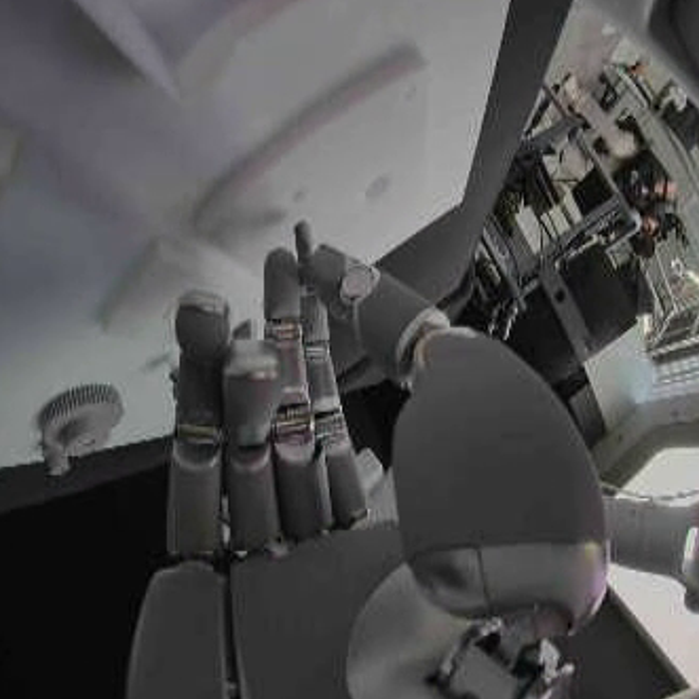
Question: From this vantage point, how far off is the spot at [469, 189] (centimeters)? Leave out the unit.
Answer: 23.0

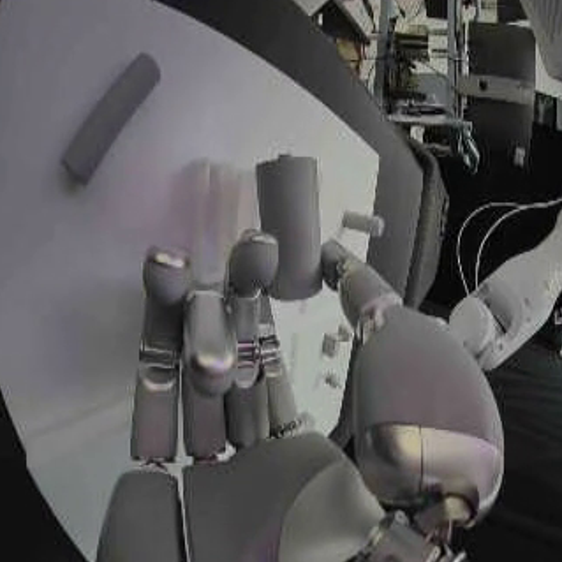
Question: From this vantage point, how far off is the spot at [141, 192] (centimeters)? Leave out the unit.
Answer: 10.3

